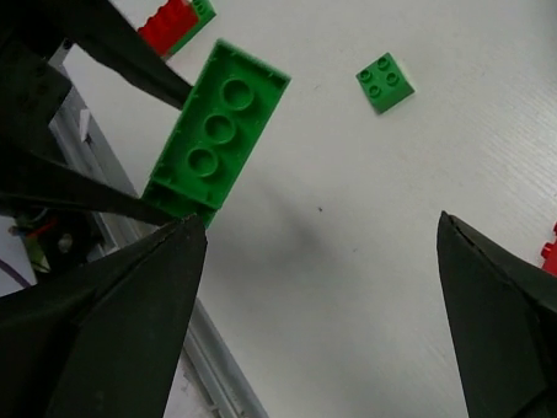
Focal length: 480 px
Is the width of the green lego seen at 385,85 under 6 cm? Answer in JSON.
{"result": true}

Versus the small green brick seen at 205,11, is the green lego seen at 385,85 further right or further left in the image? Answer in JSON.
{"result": "right"}

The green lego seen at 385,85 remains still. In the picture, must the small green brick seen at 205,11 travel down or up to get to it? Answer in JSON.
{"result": "down"}

